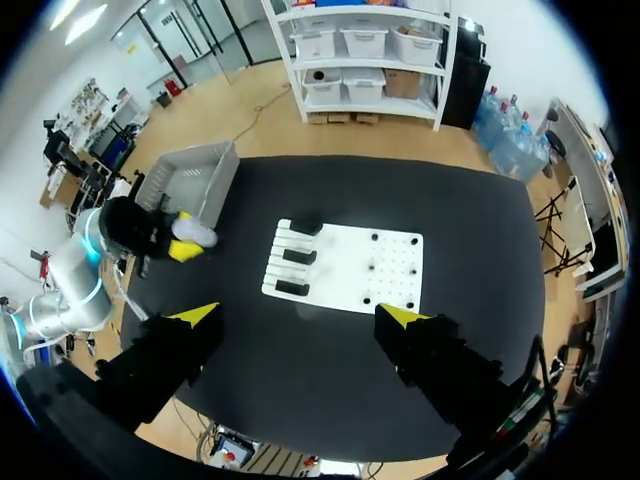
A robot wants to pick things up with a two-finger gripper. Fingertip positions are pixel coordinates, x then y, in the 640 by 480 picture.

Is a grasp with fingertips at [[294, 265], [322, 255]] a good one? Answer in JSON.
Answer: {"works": false, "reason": "slips"}

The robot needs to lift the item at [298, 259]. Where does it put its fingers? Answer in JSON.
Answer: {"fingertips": [[300, 270], [304, 249]]}

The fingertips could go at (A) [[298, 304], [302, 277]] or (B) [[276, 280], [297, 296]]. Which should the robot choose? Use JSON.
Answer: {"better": "A", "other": "finger_hits_object"}

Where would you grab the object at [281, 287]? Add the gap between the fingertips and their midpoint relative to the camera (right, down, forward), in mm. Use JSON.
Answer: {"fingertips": [[293, 300], [296, 279]], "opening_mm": 41, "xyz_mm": [-22, 105, 381]}

